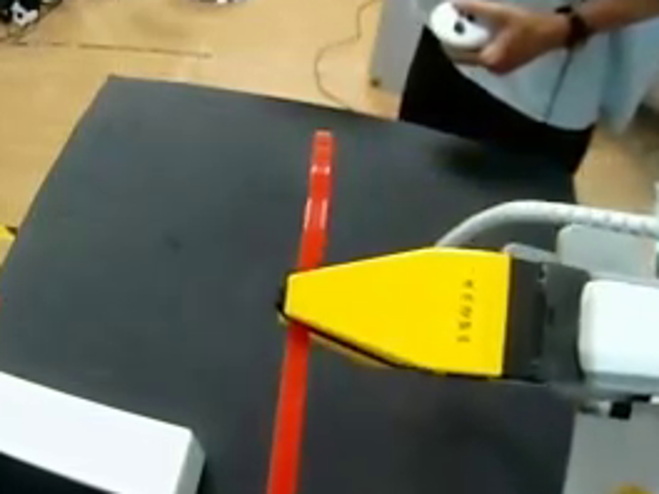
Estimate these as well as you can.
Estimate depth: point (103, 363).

48.8 centimeters.

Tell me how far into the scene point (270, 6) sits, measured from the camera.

214.0 centimeters.

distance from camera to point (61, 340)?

49.4 centimeters.

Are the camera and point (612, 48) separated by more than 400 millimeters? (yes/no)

Yes.

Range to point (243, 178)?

63.2 centimeters.

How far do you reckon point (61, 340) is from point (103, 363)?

5.6 centimeters.

